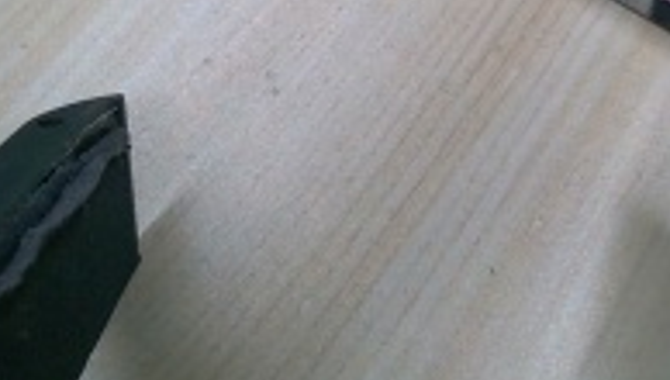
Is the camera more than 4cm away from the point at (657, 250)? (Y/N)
Y

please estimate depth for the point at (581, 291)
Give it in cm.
10.2

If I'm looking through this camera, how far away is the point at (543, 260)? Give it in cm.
10.3

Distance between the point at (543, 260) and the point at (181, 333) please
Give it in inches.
1.9

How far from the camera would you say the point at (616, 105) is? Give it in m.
0.112

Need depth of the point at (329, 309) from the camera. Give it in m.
0.102

